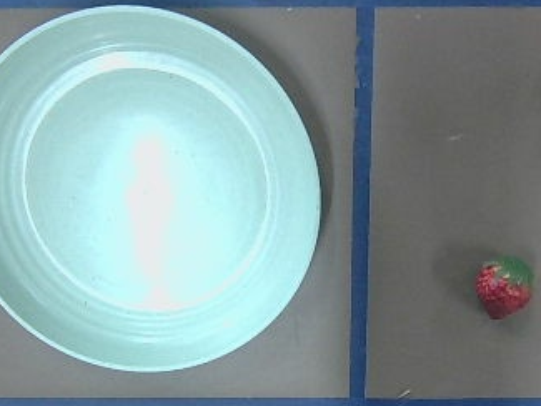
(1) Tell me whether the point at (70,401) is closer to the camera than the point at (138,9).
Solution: No.
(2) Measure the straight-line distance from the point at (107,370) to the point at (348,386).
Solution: 148 millimetres or so.
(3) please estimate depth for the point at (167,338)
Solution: Roughly 453 millimetres from the viewpoint.
